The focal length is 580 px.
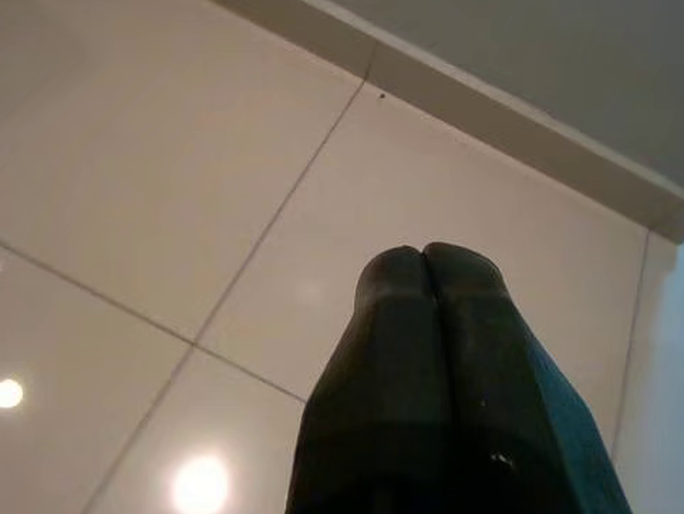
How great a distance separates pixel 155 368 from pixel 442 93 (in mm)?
577

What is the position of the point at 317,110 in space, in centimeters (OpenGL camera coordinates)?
(-3.8, 22.9, -89.9)

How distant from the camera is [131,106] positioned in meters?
0.846

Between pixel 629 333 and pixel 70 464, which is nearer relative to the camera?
pixel 70 464

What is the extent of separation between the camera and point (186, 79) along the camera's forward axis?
86.8 cm

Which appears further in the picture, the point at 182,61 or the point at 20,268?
the point at 182,61

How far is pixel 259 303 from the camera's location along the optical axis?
769 millimetres

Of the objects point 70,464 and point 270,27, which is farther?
point 270,27

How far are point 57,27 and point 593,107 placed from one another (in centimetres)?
79.8

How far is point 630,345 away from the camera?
0.856 m

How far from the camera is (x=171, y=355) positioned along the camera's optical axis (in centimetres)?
71.4

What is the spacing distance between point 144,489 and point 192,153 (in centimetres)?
43.7

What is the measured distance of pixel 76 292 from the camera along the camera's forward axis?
723mm

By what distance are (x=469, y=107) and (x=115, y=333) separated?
605 millimetres

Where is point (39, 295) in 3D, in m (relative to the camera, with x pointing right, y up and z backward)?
(-0.357, -0.044, -0.712)

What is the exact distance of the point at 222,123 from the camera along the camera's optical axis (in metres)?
0.857

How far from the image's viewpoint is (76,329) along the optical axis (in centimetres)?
70.1

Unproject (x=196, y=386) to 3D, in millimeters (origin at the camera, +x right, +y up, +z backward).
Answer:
(-170, -152, -706)

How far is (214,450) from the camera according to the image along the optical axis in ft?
2.239

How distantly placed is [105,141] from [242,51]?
24.9 cm

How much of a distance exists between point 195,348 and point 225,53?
18.11 inches
